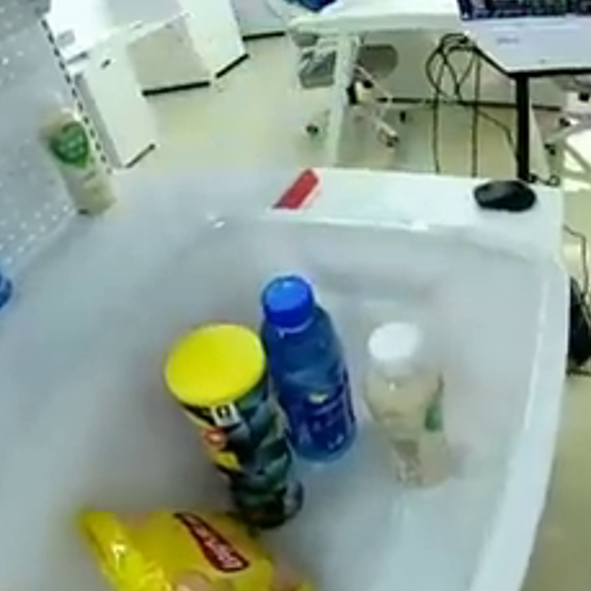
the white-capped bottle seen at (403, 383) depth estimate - 15.4 inches
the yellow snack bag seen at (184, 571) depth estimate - 13.5 inches
